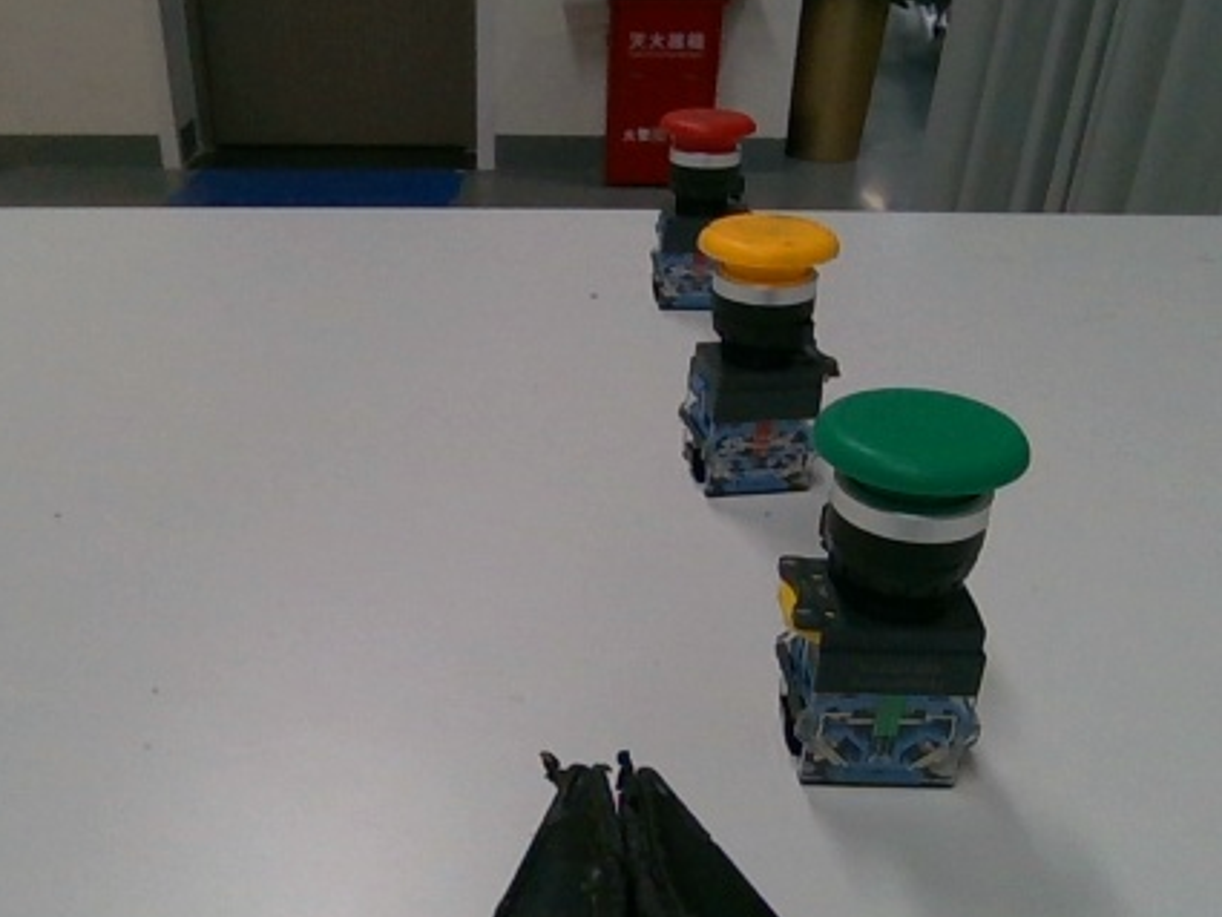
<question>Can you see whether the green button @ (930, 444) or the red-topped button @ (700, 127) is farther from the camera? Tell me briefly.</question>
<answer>The red-topped button is further away.</answer>
